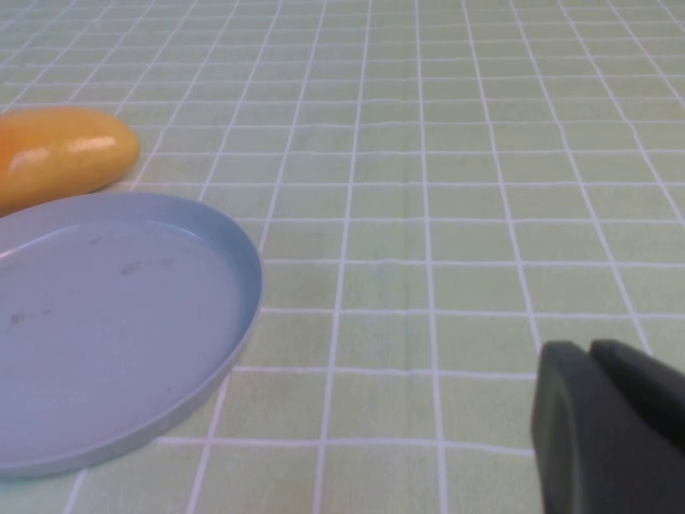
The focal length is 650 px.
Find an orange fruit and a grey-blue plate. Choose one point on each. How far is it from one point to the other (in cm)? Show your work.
Orange fruit: pixel (59, 155), depth: about 40.6 cm
Grey-blue plate: pixel (107, 321), depth: about 34.4 cm
Difference across the image: about 11.1 cm
Depth difference = 40.6 - 34.4 = 6.2 cm
Distance = sqrt(difference across the image^2 + depth difference^2) = sqrt(11.1^2 + 6.2^2) = 12.7 cm
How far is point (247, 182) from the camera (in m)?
0.46
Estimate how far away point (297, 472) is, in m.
0.27
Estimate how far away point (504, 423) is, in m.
0.29
